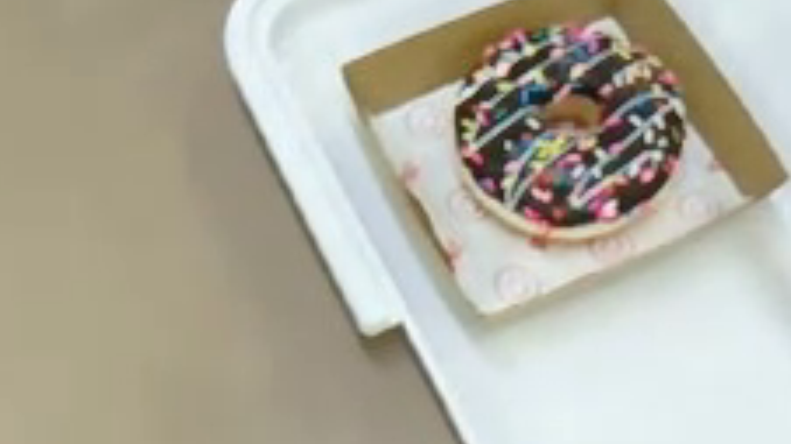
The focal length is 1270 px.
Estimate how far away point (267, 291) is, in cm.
50.3
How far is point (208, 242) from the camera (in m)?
0.512
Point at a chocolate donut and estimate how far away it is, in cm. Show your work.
Position in the image: (568, 117)
Edge pixels: (470, 76), (661, 187)
Size in pixels = sqrt((661 - 470)**2 + (187 - 76)**2) = 221 px
Physical size ~ 8.9 cm
Distance from the camera = focal length * physical size / size in pixels = 1270 * 8.9 / 221 = 51.1 cm
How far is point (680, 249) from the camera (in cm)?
51.6
